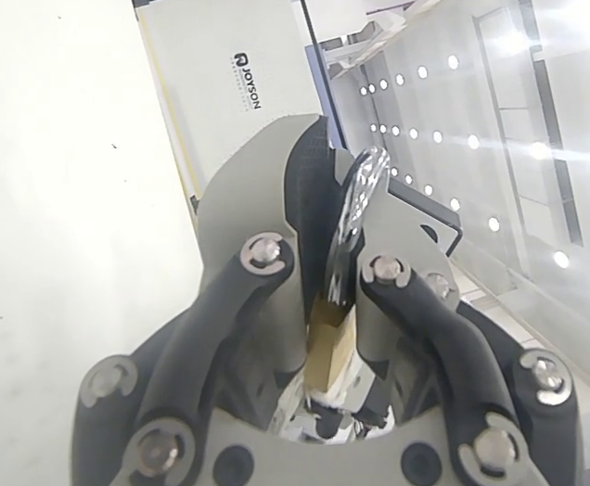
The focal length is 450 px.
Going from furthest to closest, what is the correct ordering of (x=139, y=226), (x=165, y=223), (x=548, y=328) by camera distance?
(x=548, y=328), (x=165, y=223), (x=139, y=226)

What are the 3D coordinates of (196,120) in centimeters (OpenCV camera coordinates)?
(-71.2, -87.7, 317.1)

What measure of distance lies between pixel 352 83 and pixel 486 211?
292.4 cm

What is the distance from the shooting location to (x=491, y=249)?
6383 mm

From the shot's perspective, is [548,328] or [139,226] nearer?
[139,226]

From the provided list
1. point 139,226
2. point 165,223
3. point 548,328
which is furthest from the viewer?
point 548,328

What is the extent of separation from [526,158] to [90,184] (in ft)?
18.689

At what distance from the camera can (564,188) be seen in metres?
4.754

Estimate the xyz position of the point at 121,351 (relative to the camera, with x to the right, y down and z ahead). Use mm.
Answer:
(-144, 88, 404)

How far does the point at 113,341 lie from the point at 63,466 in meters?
0.113

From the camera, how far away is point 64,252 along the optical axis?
1.134ft

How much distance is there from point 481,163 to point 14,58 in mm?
6367

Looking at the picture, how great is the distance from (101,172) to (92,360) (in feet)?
0.580

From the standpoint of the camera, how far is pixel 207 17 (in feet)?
9.642

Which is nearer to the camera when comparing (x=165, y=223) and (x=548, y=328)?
(x=165, y=223)

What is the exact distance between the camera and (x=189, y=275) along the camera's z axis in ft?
2.204

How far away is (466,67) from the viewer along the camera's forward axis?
5549 mm

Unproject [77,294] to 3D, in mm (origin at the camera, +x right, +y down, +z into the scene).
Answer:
(-159, 37, 352)

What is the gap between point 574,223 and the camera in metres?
4.785

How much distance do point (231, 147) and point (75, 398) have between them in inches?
118.82

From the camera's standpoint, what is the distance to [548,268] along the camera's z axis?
5.411 meters

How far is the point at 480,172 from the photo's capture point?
6.015 meters
